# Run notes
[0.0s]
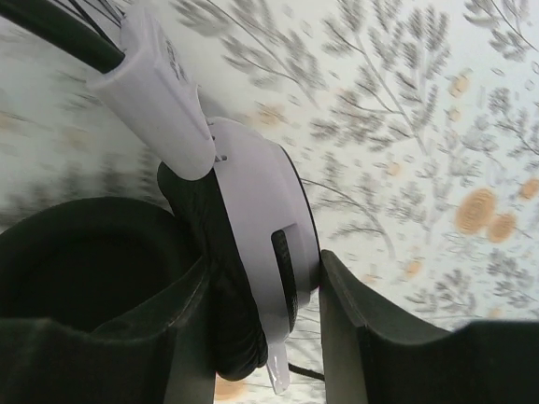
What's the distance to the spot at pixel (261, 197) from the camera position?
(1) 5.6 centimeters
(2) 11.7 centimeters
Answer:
(2)
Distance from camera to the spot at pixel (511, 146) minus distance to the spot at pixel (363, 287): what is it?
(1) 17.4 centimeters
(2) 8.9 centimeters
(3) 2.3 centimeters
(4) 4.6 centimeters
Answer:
(1)
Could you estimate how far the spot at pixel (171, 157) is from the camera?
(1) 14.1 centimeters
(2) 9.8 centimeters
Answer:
(2)
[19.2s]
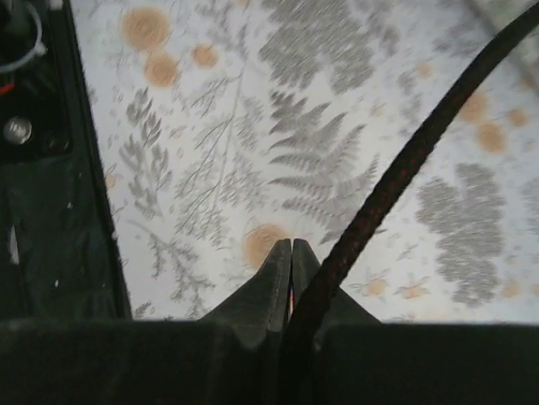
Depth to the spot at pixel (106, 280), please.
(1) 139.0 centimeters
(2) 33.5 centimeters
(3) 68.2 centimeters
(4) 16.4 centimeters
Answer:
(2)
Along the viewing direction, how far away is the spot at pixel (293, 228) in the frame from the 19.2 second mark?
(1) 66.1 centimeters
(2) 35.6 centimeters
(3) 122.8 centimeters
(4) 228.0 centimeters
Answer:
(2)
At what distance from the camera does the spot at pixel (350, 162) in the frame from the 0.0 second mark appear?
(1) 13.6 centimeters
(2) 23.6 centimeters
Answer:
(2)
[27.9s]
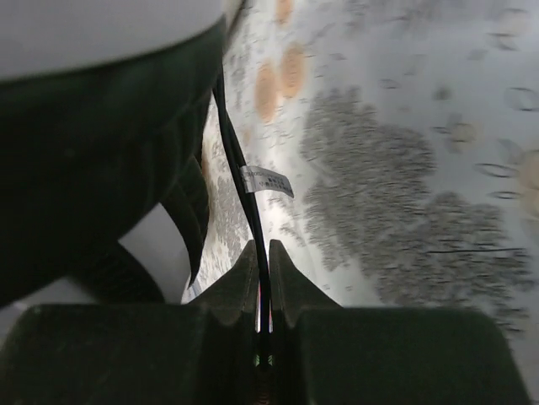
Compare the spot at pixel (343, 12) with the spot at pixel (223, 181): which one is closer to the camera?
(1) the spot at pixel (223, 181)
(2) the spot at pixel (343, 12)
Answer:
(2)
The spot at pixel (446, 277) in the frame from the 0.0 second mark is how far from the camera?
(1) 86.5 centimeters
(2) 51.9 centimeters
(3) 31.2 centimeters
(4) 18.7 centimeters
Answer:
(3)
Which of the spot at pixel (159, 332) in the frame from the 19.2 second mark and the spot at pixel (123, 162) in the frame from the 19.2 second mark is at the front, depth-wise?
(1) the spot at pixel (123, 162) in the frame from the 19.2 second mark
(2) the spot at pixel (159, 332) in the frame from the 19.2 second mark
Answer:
(2)
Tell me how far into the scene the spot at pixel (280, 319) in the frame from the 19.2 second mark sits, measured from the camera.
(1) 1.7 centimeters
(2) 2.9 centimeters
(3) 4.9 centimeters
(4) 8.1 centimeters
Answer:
(4)
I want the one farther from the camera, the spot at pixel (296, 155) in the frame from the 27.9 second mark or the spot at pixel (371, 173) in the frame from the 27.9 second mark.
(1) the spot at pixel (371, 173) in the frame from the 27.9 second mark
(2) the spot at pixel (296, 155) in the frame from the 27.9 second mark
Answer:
(2)
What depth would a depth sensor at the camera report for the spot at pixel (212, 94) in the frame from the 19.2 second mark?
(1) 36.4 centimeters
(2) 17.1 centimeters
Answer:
(1)
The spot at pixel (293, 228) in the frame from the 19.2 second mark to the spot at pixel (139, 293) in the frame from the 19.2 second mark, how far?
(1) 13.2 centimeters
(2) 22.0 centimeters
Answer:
(1)
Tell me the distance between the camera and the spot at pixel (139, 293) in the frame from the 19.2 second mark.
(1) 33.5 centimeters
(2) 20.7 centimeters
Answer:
(1)
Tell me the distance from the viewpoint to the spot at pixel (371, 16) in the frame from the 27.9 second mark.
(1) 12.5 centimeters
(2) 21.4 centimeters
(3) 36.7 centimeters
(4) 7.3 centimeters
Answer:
(1)
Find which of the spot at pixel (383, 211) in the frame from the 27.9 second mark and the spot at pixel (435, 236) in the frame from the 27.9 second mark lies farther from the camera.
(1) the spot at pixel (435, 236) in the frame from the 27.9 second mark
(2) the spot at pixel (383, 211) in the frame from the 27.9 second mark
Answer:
(2)
